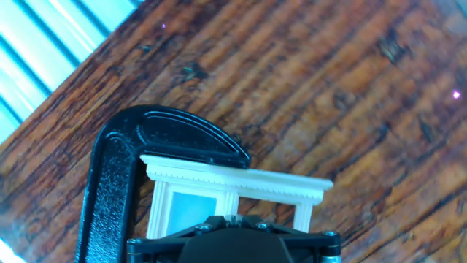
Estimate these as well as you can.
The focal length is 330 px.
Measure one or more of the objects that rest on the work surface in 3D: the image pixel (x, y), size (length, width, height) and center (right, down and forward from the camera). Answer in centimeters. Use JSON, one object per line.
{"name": "white miniature window frame", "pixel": [226, 185], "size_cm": [15.6, 7.0, 2.3], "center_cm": [0.0, 6.3, 28.8]}

